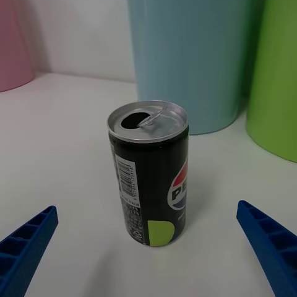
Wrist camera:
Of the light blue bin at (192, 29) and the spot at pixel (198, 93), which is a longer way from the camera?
The spot at pixel (198, 93)
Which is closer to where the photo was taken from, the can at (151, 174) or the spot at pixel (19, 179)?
The can at (151, 174)
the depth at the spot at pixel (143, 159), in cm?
14.2 cm
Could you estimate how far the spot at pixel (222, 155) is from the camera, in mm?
283 mm
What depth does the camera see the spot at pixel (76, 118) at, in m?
0.381 m
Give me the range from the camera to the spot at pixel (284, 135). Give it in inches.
10.2 in
